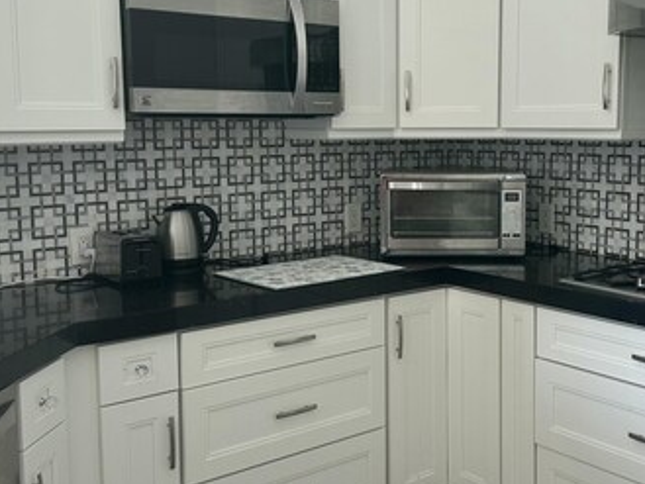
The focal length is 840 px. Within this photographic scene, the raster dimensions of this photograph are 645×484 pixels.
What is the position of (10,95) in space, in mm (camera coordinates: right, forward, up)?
(-802, 2249, 383)

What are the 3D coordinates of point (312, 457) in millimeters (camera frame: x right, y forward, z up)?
(-25, 2523, -638)

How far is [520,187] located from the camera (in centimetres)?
281

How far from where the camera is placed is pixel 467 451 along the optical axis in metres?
2.75

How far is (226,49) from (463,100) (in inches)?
33.3

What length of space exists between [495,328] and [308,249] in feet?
2.68

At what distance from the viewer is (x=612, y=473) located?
2300 mm

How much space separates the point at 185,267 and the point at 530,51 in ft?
4.31

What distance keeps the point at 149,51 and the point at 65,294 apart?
0.72 meters

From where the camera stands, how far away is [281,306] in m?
2.37

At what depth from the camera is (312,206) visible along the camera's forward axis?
3.12m

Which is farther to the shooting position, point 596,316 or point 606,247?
point 606,247

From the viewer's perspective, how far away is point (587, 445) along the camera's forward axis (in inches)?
93.0

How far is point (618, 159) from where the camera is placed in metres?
2.84

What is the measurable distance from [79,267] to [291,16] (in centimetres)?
101

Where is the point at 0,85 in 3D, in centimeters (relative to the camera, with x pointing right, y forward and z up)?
(-82, 223, 40)

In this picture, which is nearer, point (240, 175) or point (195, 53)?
point (195, 53)

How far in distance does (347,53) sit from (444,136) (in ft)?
1.45

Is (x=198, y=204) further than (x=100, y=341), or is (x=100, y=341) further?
(x=198, y=204)

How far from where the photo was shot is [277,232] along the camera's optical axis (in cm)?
305

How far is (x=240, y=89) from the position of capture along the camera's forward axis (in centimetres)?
254
